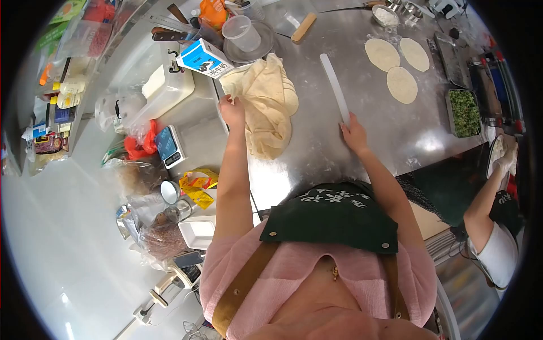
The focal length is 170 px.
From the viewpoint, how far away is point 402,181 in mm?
788

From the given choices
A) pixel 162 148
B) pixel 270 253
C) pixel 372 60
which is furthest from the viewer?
pixel 162 148

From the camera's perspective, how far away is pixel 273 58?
0.477 m

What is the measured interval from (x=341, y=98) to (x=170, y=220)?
33.89 inches

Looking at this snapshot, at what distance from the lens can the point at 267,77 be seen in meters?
0.491

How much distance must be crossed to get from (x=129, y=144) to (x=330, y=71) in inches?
36.07

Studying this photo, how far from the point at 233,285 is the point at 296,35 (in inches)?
27.79

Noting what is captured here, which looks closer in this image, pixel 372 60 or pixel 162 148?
pixel 372 60

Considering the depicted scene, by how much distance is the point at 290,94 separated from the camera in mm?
514

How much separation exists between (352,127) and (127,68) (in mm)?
909

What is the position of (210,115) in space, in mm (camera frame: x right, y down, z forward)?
(-219, -240, 633)

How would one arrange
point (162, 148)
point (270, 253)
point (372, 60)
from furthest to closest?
point (162, 148)
point (372, 60)
point (270, 253)

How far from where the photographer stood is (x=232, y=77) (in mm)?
547

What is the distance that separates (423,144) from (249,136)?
65.2 cm

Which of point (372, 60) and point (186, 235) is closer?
point (372, 60)

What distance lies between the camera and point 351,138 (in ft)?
1.478

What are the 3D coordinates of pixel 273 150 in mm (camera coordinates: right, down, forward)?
(27, -85, 562)

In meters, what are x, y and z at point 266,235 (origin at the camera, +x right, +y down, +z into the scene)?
(0.002, 0.097, 0.275)

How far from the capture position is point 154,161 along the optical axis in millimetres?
712

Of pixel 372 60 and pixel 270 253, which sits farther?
pixel 372 60

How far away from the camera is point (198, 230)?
2.704 ft

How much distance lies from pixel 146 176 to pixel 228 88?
53.9cm

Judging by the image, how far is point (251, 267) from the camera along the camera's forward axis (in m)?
0.233
